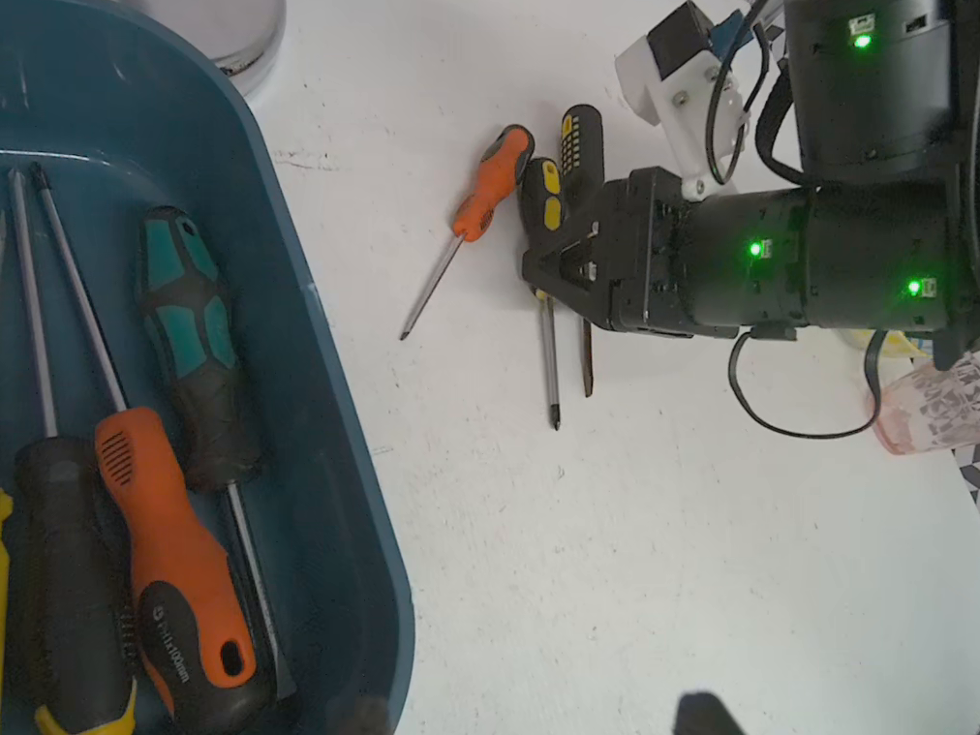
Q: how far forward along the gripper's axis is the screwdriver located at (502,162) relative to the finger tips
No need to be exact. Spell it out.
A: thirty-two centimetres
